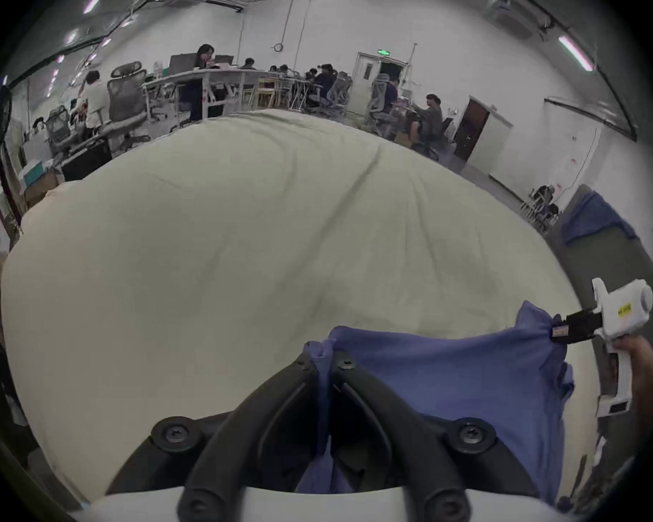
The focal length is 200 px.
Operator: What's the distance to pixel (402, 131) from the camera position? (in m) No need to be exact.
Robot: 3.14m
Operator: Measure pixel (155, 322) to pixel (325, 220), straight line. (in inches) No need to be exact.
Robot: 11in
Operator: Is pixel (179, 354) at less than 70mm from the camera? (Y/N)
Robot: N
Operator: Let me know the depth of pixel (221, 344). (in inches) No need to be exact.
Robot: 6in
